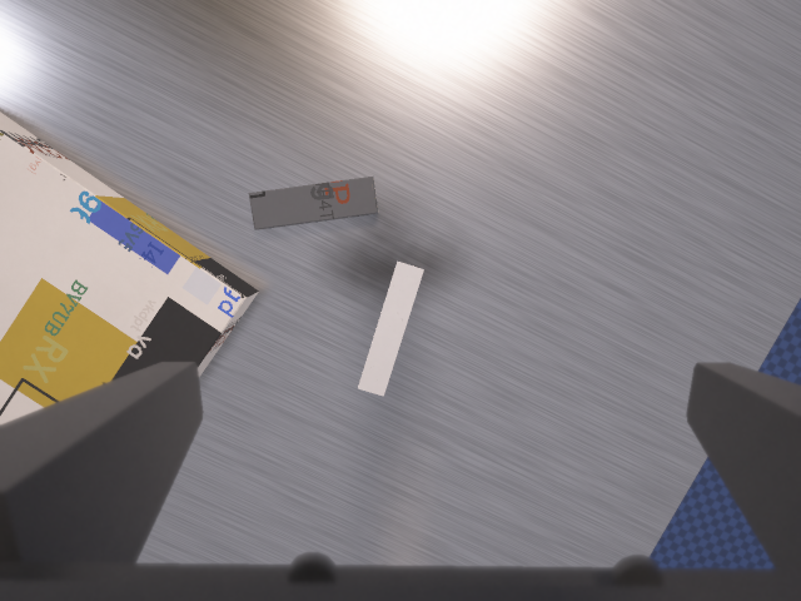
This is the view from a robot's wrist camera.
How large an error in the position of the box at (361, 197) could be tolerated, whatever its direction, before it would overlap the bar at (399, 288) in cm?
3.2
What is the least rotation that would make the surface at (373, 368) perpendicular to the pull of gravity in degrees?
0
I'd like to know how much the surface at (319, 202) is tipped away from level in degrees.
0
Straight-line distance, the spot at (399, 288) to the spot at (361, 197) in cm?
6.2
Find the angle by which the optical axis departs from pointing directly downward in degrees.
8
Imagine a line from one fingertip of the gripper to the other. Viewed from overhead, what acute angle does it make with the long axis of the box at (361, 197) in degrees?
7
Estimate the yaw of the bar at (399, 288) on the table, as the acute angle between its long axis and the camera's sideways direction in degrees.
73
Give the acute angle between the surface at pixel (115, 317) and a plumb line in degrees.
90
